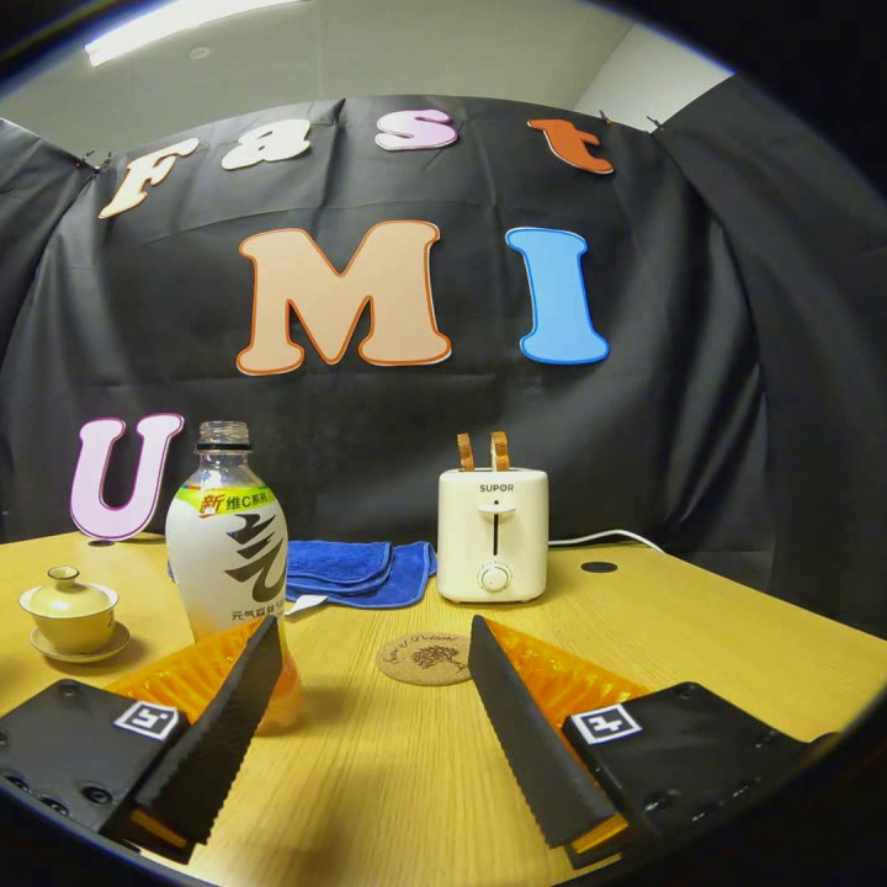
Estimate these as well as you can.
From the camera's view, which side of the pale lidded teacup should you push, right or left, to slide it away from the white toaster?
a. left
b. right
b
If I drag the white toaster straight away from the pale lidded teacup, which way does it move in the image, right or left?
a. left
b. right
b
Of the statements the white toaster is nearer or the pale lidded teacup is nearer, regarding closeness to the lens, which one is an error?
a. the pale lidded teacup is nearer
b. the white toaster is nearer
b
